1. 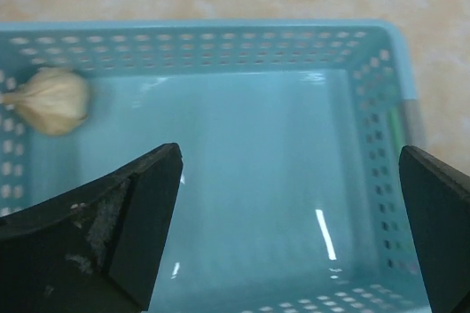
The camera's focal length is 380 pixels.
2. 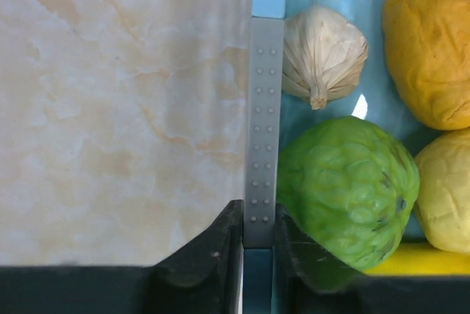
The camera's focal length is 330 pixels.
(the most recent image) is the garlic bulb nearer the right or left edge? Right
